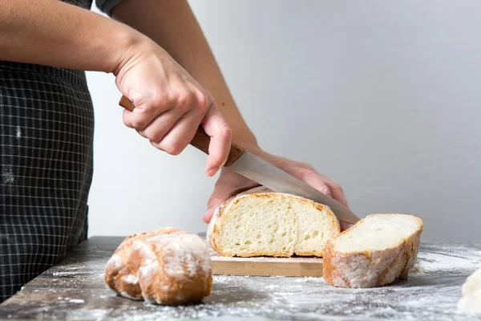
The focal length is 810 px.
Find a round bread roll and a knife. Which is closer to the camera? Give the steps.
Round bread roll: at (161, 267), depth ≈ 68.6 cm
Knife: at (265, 173), depth ≈ 90.7 cm
Depths: 68.6 < 90.7
Closer: round bread roll
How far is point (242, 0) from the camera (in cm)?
128.9
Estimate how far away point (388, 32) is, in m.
1.294
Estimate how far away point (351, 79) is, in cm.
130.3
